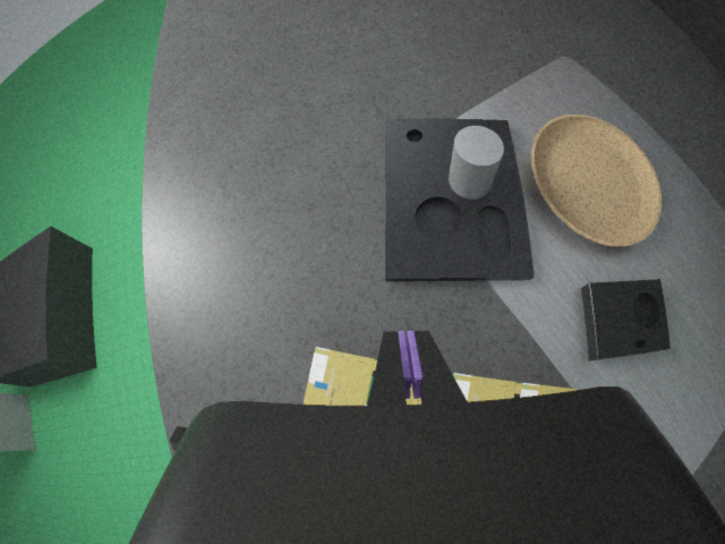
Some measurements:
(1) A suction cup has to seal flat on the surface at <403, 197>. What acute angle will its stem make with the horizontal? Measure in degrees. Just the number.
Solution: 90
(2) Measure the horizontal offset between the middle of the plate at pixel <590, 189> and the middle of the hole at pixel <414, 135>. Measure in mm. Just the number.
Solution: 210
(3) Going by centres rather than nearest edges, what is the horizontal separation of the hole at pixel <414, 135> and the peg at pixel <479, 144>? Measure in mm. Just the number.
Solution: 79
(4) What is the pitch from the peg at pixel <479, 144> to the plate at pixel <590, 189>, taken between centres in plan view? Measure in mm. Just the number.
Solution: 151
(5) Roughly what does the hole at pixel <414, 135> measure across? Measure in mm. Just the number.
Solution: 18
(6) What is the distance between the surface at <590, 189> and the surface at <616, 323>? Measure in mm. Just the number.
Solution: 148
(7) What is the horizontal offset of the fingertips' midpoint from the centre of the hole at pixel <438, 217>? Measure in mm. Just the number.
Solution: 141
